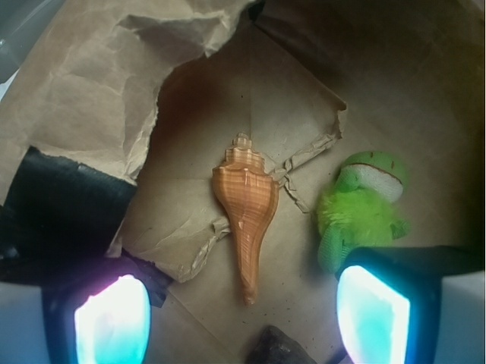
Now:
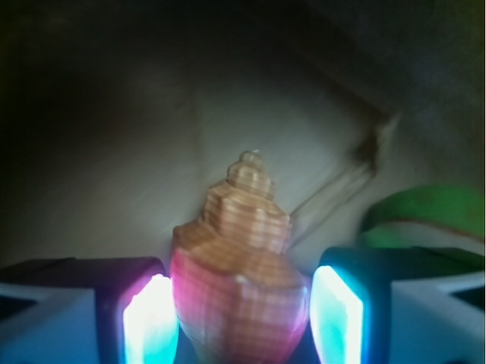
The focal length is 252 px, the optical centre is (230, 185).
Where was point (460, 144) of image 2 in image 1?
[395, 130]
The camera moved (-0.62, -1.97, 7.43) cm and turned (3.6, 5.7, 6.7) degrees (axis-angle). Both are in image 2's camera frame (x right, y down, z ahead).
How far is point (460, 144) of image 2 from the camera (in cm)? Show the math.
In image 1: (395, 130)
Lens distortion: too large to triangulate
Depth by eye ≈ 9.0 cm
